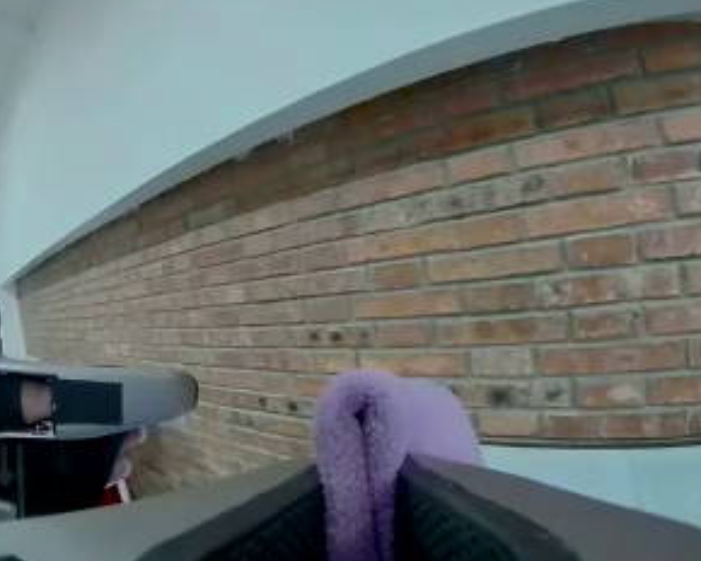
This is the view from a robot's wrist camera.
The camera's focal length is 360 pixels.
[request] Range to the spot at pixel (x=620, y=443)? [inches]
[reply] 19
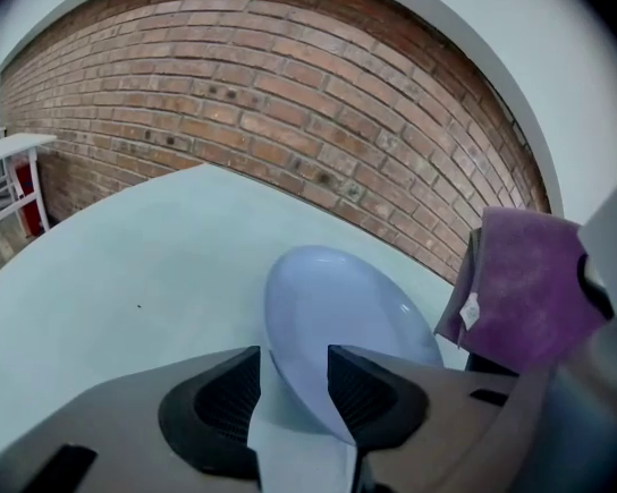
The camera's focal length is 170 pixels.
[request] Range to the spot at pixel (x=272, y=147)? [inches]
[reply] 17
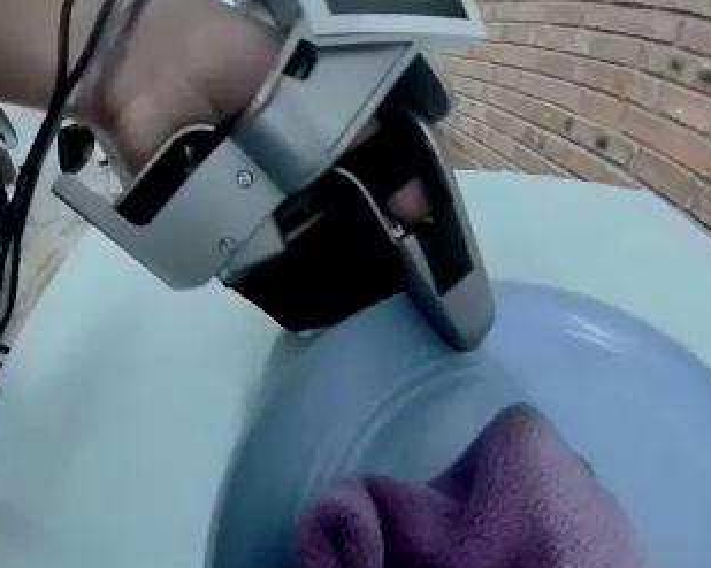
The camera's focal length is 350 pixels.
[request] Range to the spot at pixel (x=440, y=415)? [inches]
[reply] 6
